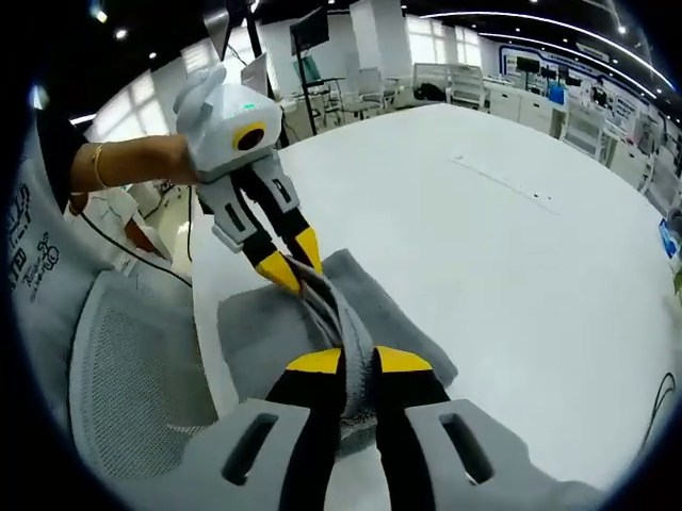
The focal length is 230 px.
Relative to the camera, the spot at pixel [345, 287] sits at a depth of 25 centimeters.
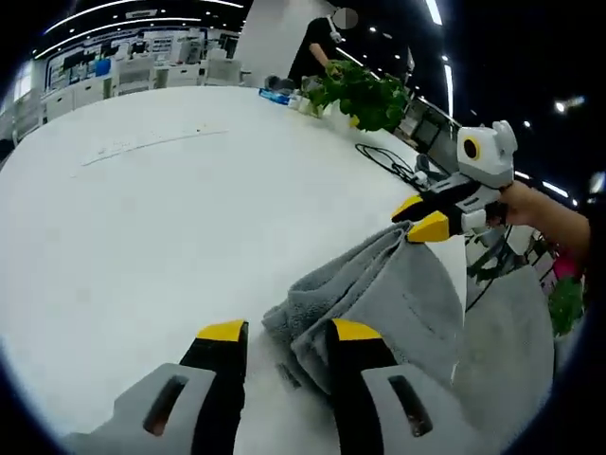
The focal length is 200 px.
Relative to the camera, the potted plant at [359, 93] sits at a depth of 52 centimeters.
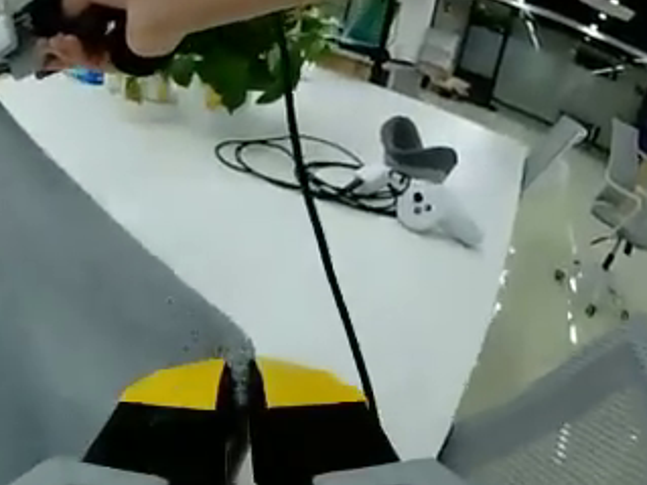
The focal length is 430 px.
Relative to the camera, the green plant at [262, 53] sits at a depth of 62 centimeters.
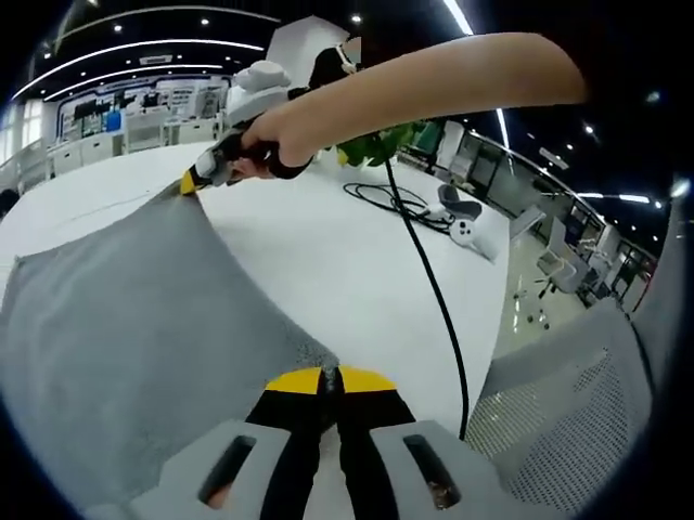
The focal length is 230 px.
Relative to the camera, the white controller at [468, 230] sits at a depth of 48 centimeters.
